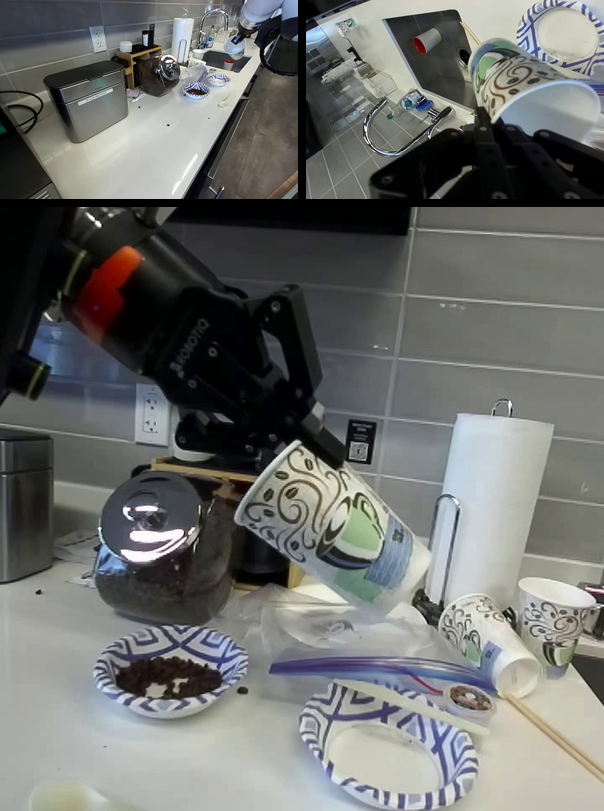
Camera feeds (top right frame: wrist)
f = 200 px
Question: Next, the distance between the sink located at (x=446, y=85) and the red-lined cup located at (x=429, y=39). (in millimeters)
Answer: Taking depth into account, the sink located at (x=446, y=85) and the red-lined cup located at (x=429, y=39) are 292 millimeters apart.

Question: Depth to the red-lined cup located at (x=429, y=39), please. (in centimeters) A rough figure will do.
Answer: The range from the camera to the red-lined cup located at (x=429, y=39) is 95 centimeters.

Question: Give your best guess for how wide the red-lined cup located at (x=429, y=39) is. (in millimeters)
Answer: The estimated width of the red-lined cup located at (x=429, y=39) is 83 millimeters.

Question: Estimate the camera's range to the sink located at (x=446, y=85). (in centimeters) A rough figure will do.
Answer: In this image, the depth of the sink located at (x=446, y=85) is roughly 115 centimeters.

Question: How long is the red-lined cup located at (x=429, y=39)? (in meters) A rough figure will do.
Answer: Taking its longest dimension, the red-lined cup located at (x=429, y=39) measures about 0.13 meters.

